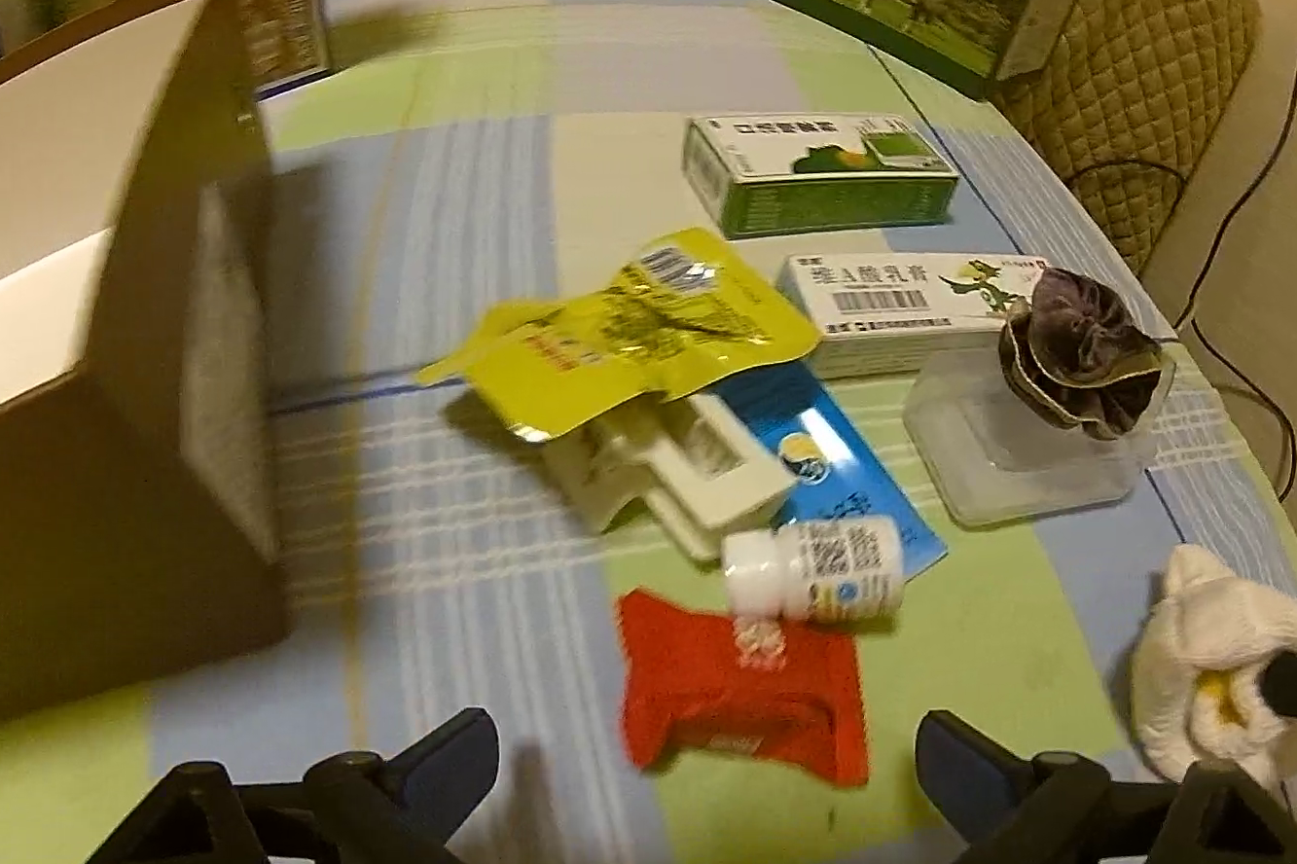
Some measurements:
### Quick one: the brown box located at (113, 542) or the small white bottle, which is farther out from the camera?
1. the small white bottle
2. the brown box
1.

### Teleop here, how wide is the small white bottle so I can set the jaws?
1. 13 mm
2. 27 mm
2.

### What size is the small white bottle along its longest edge?
1. 79 mm
2. 46 mm
3. 27 mm
4. 16 mm
2.

